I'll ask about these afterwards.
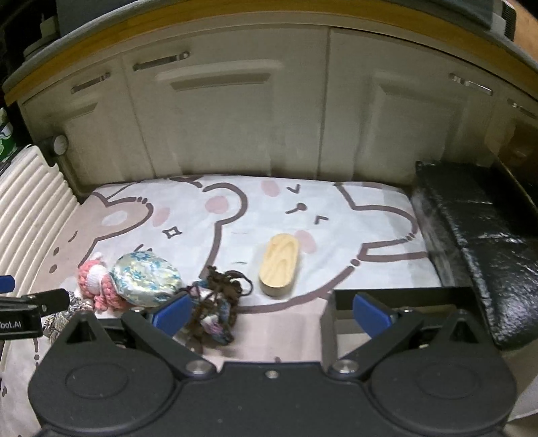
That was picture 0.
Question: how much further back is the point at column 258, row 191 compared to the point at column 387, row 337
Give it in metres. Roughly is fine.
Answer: 0.39

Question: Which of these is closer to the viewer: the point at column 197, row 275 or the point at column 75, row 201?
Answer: point at column 197, row 275

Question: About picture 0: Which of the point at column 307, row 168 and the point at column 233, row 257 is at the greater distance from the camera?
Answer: point at column 307, row 168

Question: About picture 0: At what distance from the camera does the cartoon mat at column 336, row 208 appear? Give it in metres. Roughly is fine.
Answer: 0.43

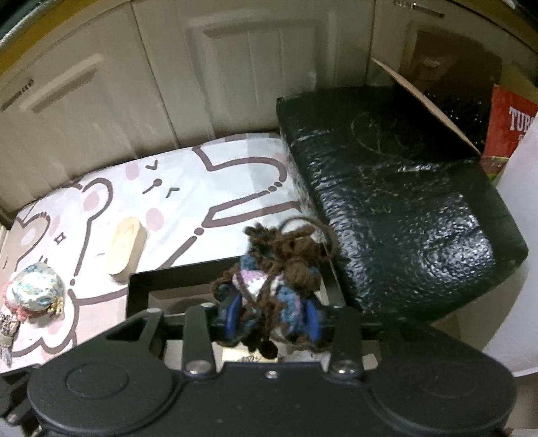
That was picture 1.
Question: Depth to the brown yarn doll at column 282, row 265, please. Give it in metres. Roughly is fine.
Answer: 0.13

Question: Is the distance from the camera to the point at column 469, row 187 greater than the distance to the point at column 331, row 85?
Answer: nope

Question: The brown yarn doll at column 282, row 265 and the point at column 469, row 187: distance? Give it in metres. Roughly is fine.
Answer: 0.26

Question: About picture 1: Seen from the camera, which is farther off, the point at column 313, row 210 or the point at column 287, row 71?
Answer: point at column 287, row 71

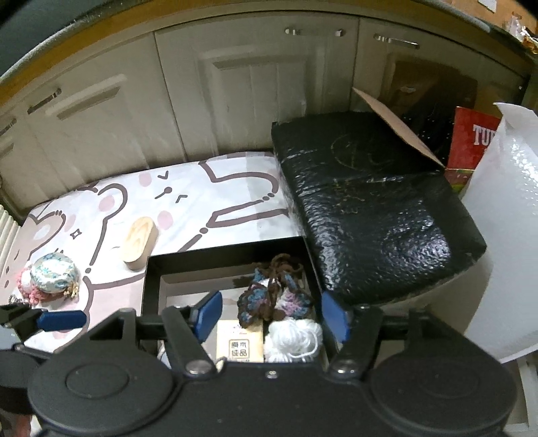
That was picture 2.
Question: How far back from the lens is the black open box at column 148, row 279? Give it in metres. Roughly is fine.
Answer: 0.27

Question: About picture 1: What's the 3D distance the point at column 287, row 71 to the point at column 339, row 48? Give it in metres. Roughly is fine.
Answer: 0.09

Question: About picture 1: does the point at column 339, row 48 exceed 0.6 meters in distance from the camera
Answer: nope

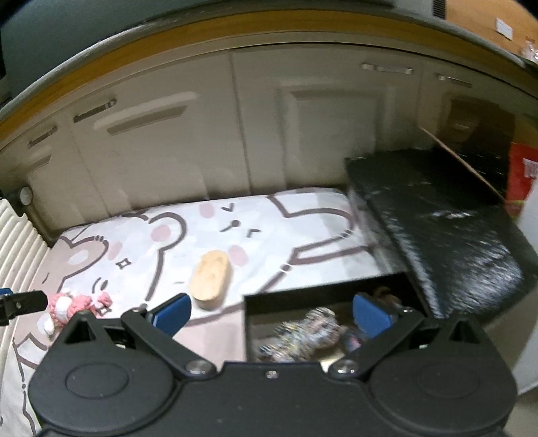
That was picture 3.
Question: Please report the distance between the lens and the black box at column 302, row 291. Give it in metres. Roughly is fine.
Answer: 0.27

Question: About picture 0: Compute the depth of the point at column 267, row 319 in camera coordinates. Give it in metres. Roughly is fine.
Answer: 0.29

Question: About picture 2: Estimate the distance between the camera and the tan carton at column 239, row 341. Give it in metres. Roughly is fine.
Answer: 0.26

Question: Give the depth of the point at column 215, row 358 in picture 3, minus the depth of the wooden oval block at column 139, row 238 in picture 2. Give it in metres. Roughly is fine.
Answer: -0.09

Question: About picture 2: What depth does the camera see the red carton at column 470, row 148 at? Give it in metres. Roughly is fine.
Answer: 0.31

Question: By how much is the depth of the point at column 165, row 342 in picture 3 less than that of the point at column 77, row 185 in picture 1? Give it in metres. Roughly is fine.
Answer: 0.33

